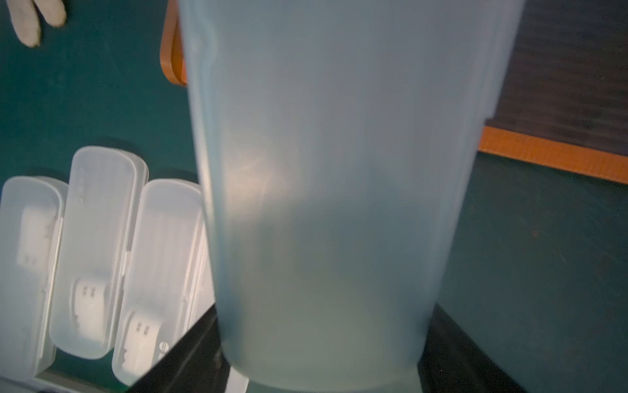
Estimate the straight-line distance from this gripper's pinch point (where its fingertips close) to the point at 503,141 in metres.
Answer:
0.219

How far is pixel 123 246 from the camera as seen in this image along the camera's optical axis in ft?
0.799

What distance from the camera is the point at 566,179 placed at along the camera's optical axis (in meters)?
0.216

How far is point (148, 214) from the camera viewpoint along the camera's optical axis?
23.5 cm

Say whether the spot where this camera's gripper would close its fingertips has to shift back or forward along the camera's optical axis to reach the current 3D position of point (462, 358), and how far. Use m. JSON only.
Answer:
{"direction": "back", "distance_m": 0.038}

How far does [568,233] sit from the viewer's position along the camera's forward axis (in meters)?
0.217

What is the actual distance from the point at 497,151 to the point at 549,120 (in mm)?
60

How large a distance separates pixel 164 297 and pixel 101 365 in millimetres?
129

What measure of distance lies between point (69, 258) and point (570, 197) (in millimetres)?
534

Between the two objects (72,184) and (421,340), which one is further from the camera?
(72,184)

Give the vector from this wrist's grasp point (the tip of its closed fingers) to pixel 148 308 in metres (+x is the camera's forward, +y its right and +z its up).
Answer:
(0.145, -0.181, -0.071)

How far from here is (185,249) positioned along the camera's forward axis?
0.232 meters

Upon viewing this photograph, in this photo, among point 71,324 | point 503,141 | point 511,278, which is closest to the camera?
point 503,141

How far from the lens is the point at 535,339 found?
0.224 metres

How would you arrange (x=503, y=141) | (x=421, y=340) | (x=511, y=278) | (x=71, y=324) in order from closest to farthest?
1. (x=421, y=340)
2. (x=503, y=141)
3. (x=511, y=278)
4. (x=71, y=324)

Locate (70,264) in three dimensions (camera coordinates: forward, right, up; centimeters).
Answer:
(24.7, -27.4, -8.0)

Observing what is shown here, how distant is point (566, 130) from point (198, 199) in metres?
0.362

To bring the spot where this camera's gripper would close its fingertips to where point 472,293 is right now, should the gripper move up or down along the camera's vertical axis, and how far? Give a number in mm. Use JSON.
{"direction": "down", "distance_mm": 49}

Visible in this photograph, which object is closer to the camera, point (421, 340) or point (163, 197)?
point (421, 340)

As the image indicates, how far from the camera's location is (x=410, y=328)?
68mm

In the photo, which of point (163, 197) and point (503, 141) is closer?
point (503, 141)

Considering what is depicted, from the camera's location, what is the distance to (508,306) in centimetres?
22.4

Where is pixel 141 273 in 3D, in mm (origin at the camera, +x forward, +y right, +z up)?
(240, -188, -86)

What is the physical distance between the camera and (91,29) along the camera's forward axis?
0.244m

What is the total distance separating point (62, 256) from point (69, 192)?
0.231 ft

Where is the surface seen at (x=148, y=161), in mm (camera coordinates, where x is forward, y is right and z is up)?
(244, -184, 29)

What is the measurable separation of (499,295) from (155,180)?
0.374 meters
